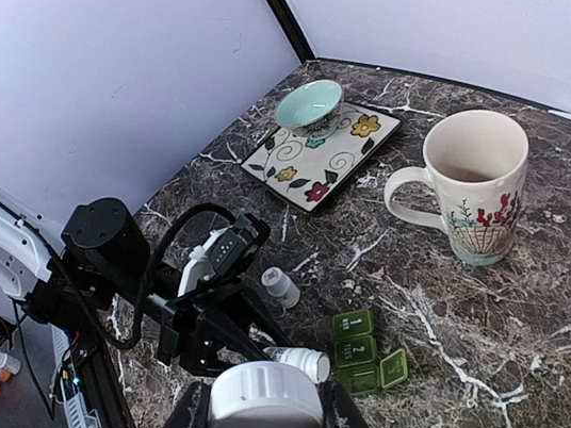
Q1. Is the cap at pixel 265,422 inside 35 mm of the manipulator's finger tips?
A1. yes

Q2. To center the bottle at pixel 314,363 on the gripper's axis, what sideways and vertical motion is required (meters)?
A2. right by 0.039, down by 0.134

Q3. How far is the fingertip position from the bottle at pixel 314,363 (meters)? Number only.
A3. 0.190

